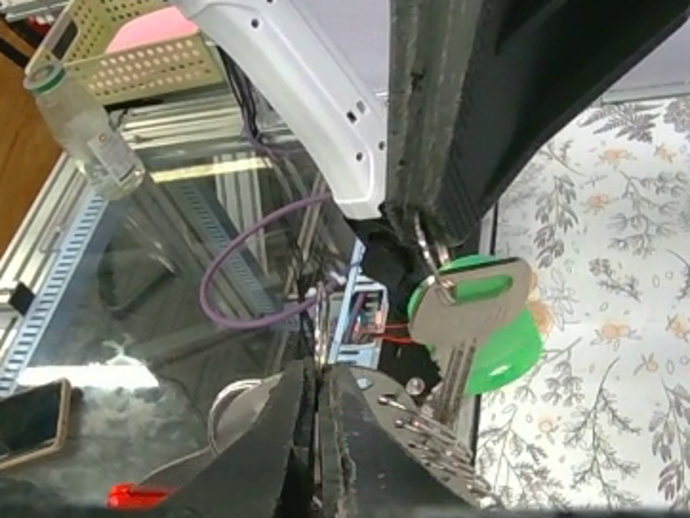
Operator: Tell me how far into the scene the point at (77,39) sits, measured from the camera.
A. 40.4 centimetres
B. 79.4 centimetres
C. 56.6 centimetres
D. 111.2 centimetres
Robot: D. 111.2 centimetres
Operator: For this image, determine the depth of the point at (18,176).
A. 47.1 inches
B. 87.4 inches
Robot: B. 87.4 inches
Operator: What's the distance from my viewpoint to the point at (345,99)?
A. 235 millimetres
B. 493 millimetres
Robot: B. 493 millimetres
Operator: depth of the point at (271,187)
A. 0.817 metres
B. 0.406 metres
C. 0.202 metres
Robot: A. 0.817 metres
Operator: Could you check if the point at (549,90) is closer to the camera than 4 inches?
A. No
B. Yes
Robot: A. No
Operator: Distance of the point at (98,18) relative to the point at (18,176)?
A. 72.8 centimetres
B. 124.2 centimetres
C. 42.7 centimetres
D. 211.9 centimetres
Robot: B. 124.2 centimetres
